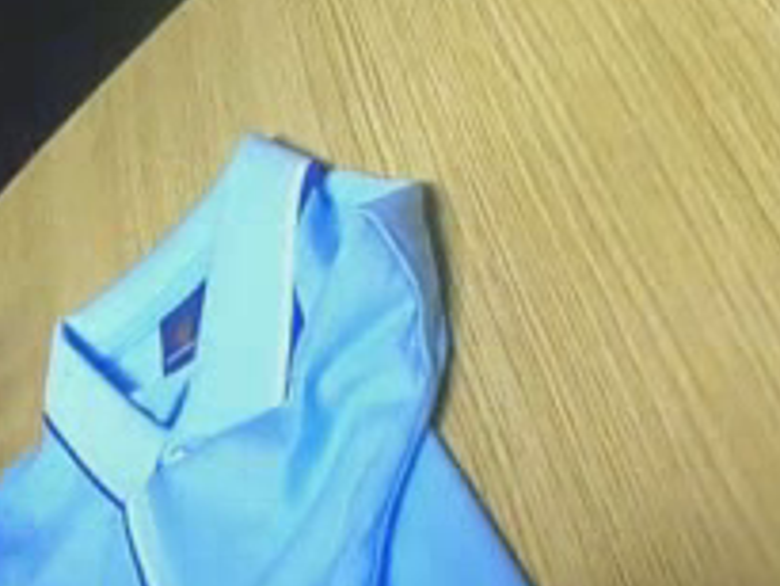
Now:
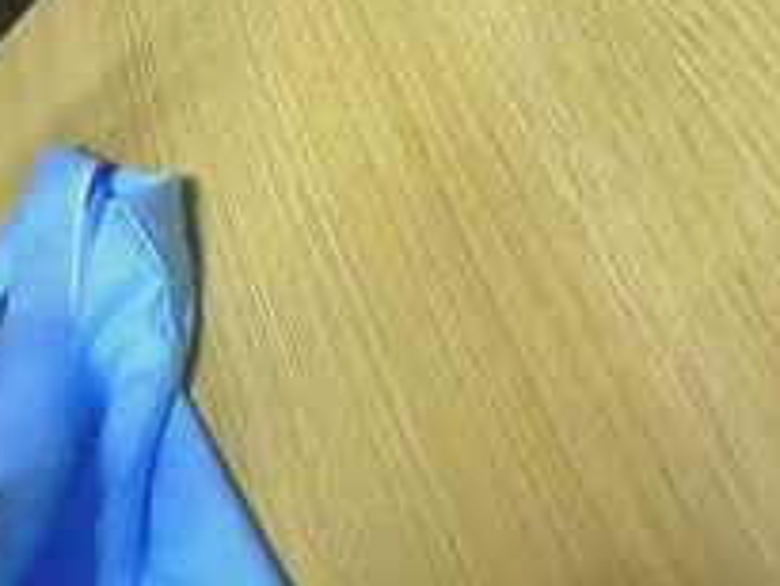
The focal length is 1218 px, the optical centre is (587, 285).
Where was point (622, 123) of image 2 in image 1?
out of view
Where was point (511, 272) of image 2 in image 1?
out of view
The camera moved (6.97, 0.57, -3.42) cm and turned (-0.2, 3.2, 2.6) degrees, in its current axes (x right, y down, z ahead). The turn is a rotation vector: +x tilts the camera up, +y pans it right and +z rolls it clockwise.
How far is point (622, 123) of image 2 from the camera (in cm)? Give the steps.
In image 1: out of view, so can't triangulate
Depth ≈ 31.8 cm
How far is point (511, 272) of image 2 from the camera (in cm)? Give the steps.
In image 1: out of view, so can't triangulate
Depth ≈ 32.0 cm
